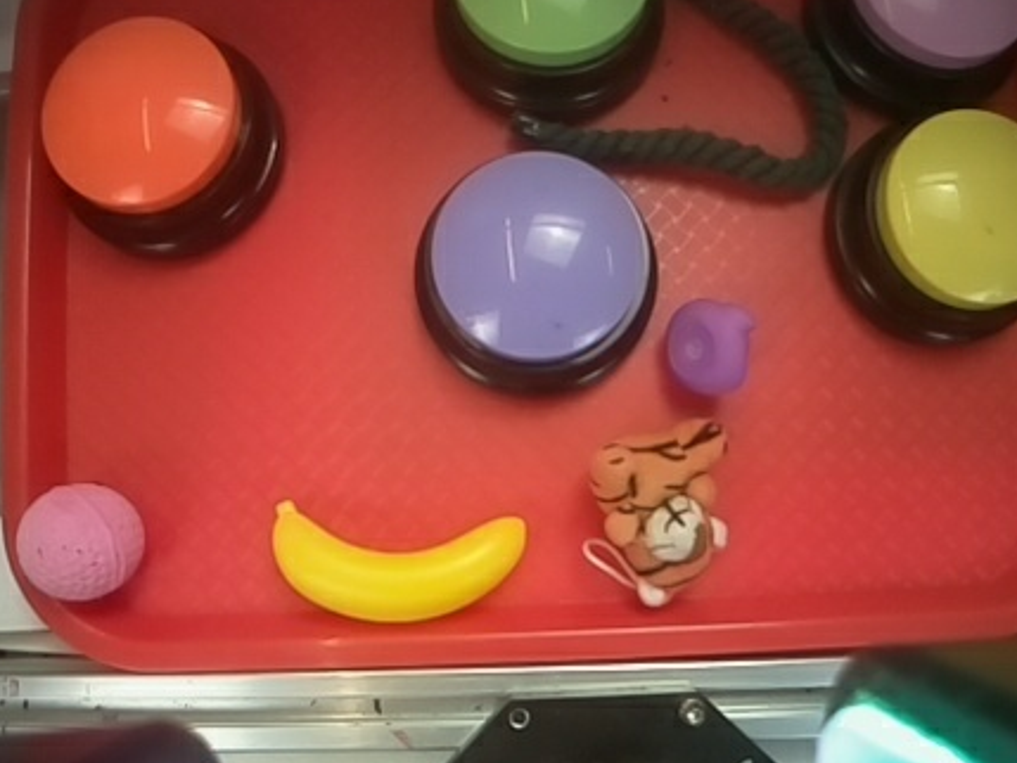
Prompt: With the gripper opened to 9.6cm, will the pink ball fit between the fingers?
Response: yep

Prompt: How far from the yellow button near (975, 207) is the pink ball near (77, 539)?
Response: 34.1cm

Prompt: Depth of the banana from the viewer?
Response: 27.7cm

